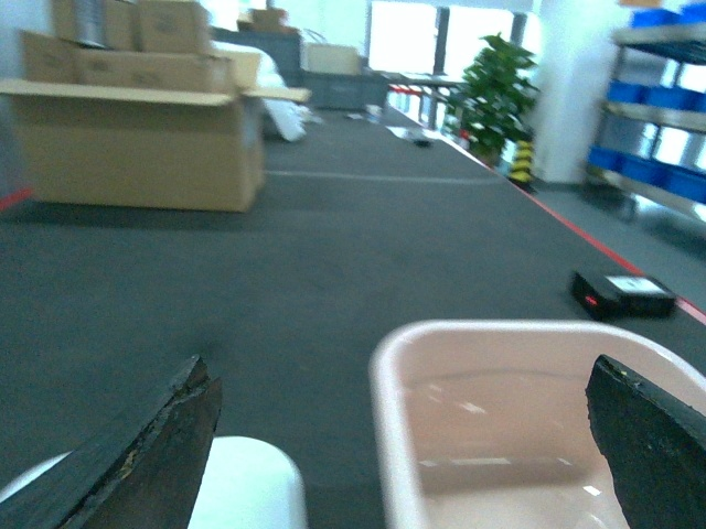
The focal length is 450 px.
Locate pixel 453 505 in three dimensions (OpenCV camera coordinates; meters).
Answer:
(0.076, 0.194, 0.370)

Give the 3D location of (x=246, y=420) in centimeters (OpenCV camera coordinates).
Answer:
(-11.9, 15.1, 45.6)

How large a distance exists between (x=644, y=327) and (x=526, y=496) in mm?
417

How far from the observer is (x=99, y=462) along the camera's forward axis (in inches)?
2.56

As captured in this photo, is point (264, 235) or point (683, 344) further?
point (264, 235)

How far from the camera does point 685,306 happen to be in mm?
724

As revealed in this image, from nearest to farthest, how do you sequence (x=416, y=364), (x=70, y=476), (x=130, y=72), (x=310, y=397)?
(x=70, y=476) → (x=416, y=364) → (x=310, y=397) → (x=130, y=72)

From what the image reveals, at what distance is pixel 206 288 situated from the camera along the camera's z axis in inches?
27.21

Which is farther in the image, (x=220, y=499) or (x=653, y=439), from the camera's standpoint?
(x=220, y=499)

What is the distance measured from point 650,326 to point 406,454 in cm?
59.9

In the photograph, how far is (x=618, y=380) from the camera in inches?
3.48

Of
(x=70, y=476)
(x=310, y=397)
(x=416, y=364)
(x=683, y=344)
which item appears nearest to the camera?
(x=70, y=476)

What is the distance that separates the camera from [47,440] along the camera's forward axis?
1.370 ft

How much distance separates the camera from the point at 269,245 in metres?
0.86

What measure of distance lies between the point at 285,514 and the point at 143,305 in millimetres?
404

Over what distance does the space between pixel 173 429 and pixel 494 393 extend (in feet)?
1.09

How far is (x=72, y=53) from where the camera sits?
0.89 meters

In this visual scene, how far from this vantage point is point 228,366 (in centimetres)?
52.9

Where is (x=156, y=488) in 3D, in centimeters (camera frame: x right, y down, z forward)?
(-3.4, 3.6, 7.3)

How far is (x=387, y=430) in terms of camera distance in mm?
253

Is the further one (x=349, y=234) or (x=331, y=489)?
(x=349, y=234)

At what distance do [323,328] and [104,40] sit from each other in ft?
2.52

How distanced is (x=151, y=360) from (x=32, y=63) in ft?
2.54
